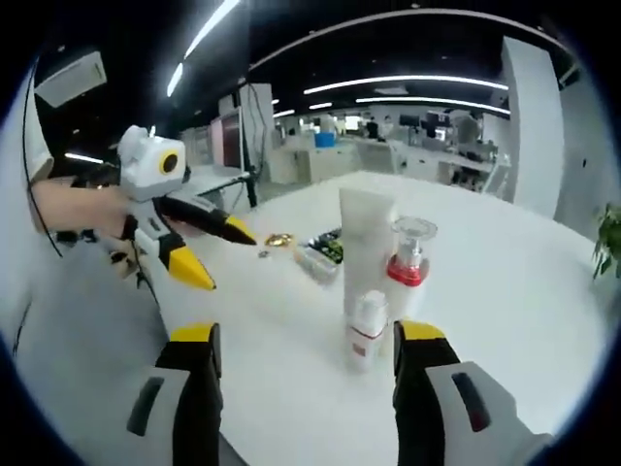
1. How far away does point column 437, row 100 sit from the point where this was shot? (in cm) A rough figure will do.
About 328 centimetres.
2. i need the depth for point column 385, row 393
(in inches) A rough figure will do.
Close to 7 inches.
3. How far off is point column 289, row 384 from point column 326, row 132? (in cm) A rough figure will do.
Estimated: 335 centimetres.
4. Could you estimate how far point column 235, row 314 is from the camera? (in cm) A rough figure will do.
Somewhere near 30 centimetres.
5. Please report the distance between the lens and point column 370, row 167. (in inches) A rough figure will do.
Estimated at 80 inches.
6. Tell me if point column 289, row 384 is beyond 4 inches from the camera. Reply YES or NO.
YES
